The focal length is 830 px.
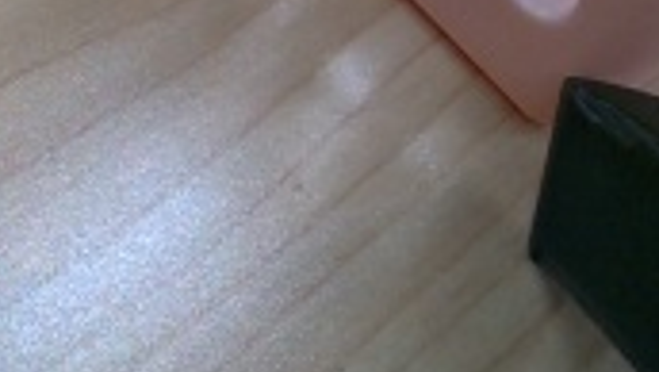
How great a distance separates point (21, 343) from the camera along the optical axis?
0.317 ft

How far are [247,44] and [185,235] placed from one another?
3.0 cm

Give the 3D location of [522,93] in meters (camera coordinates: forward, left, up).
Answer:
(0.120, -0.025, 0.013)

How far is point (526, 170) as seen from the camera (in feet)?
0.40

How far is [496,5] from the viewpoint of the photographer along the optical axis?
11.6 cm

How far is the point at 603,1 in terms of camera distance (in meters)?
0.10

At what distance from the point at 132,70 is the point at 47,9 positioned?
0.02m

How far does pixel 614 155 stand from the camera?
91mm

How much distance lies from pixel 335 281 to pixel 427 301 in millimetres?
12

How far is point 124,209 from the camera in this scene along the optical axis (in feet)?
0.35

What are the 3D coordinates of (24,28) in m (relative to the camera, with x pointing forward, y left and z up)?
(0.110, 0.043, 0.022)

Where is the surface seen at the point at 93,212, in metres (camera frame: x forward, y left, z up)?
(0.104, 0.030, -0.004)

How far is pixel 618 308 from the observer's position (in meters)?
0.09

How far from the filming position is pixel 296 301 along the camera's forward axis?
107mm

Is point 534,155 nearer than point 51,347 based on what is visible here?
No

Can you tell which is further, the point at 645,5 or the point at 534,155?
the point at 534,155

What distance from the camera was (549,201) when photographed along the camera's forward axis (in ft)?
0.34

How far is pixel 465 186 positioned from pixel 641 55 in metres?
0.03

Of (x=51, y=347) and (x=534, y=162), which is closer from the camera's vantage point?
(x=51, y=347)

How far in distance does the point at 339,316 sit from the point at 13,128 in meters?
0.05
